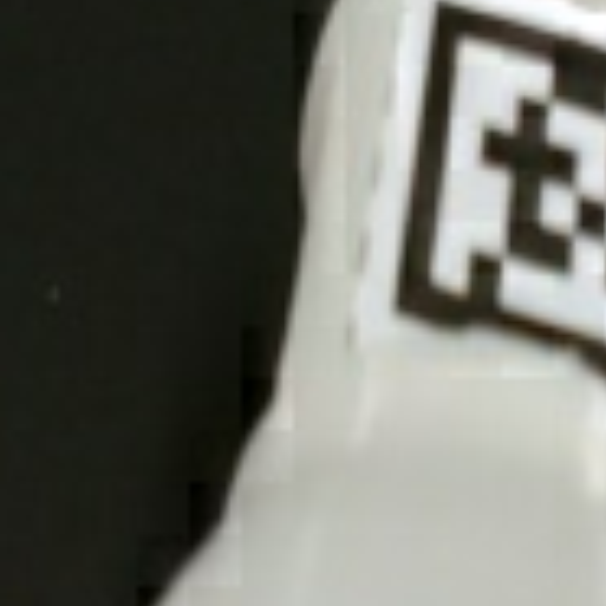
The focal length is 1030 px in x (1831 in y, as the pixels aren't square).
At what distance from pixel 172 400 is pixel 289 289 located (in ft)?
0.053

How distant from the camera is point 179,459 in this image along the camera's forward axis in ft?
0.399

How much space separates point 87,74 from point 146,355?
0.090 ft

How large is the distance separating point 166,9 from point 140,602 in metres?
0.050

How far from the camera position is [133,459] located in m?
0.122

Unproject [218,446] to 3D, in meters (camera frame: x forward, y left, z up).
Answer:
(0.122, 0.010, -0.009)

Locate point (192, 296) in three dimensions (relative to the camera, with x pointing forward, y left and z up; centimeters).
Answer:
(12.8, 1.4, 0.0)

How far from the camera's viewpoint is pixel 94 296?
13.0 cm

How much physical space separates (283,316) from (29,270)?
33 millimetres

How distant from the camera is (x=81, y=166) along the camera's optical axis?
136 mm

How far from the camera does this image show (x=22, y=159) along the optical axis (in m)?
0.137

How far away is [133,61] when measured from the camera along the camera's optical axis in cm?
14.1

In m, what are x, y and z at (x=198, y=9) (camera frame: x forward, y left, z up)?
(0.143, 0.014, 0.023)

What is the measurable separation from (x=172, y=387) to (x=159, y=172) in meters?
0.019

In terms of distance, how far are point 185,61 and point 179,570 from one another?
0.042 m

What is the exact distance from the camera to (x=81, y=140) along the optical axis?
138mm

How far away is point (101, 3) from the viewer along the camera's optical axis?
0.145 meters

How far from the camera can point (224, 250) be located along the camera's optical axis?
0.130 meters
